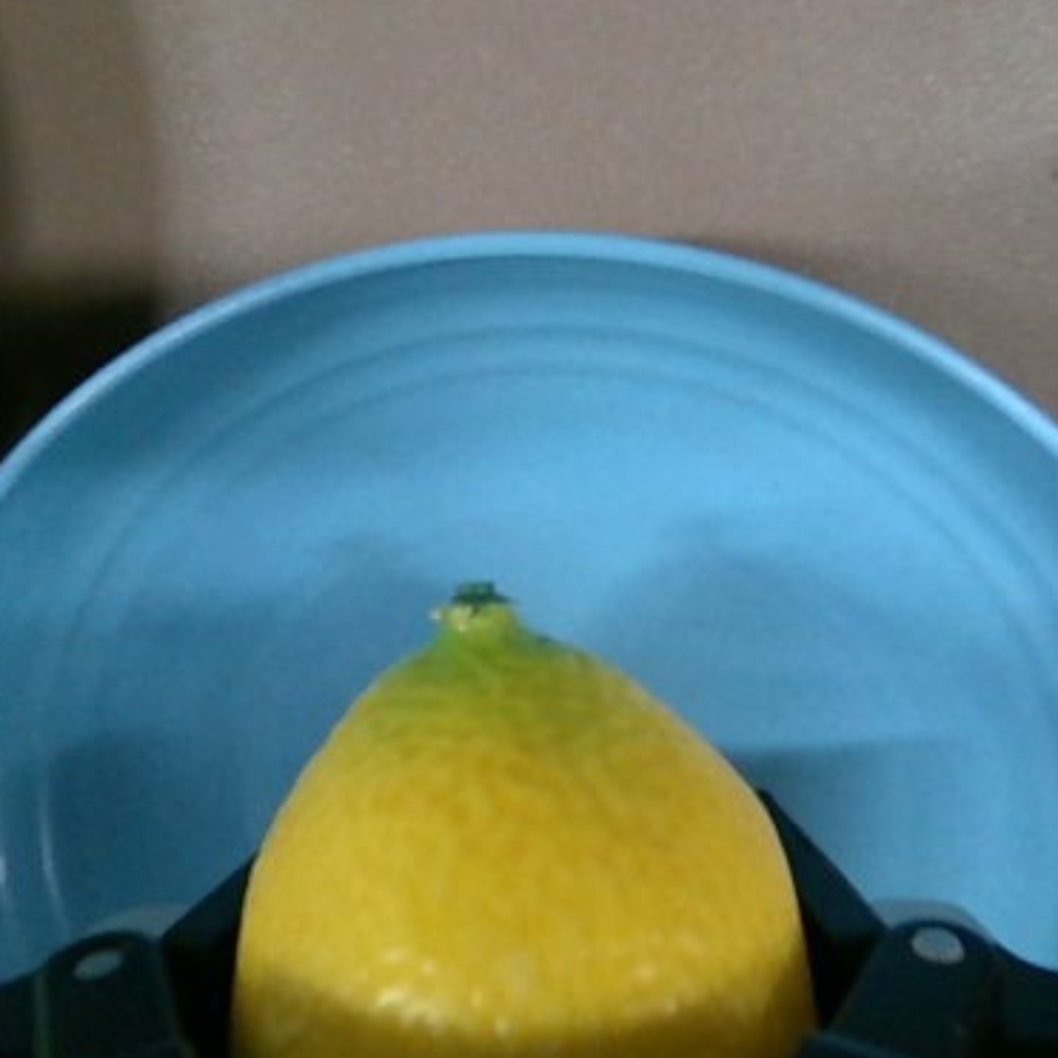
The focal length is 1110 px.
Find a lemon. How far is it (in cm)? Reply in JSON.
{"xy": [520, 891], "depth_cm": 9.4}
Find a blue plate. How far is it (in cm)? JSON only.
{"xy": [728, 477], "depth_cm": 15.5}
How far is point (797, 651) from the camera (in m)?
0.162
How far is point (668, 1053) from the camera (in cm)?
9.0
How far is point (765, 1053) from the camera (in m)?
0.093
